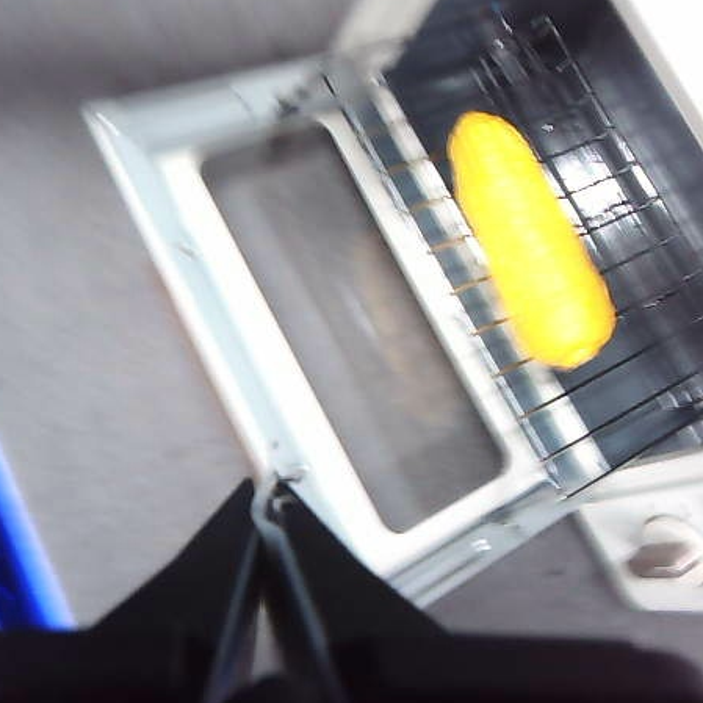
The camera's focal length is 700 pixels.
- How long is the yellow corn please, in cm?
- 13.7 cm.
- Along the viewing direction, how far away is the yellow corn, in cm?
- 32.3 cm.
